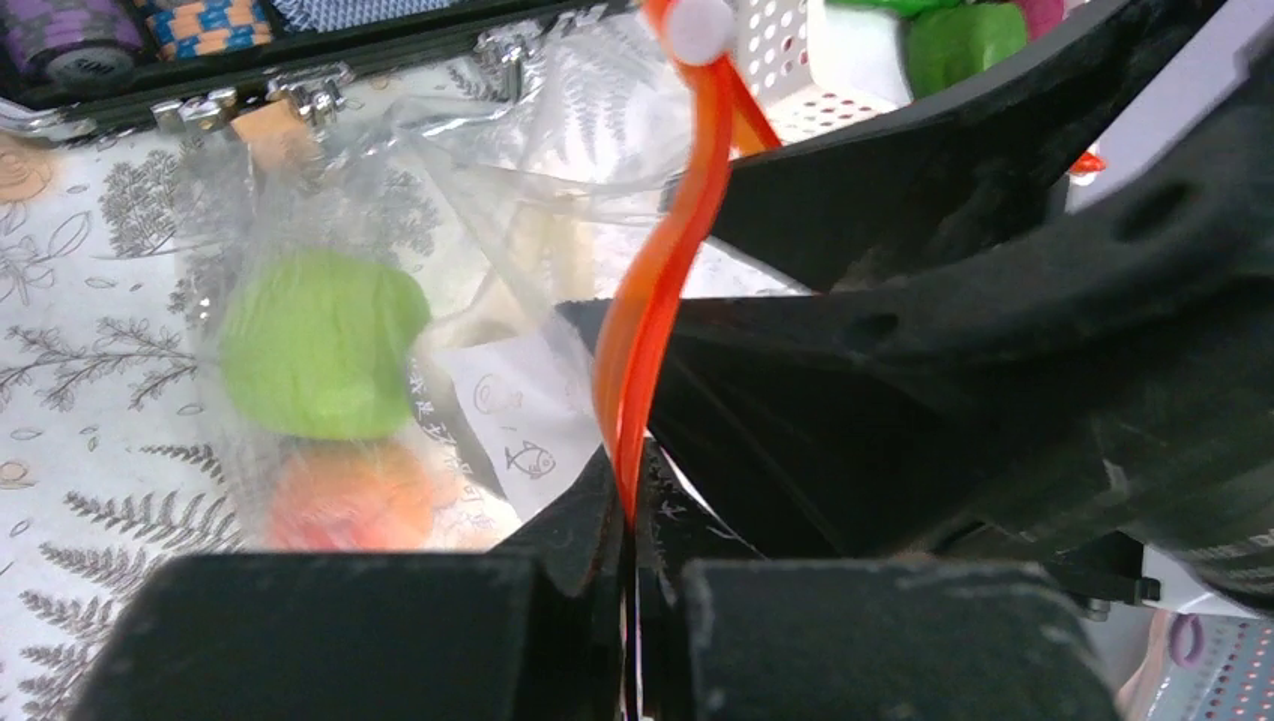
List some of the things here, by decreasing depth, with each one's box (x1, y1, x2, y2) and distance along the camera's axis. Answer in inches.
1. white perforated basket: [735, 0, 897, 143], 14.7 in
2. orange object: [267, 442, 434, 551], 11.4 in
3. wooden block: [231, 101, 318, 170], 10.4 in
4. black case: [0, 0, 626, 141], 8.7 in

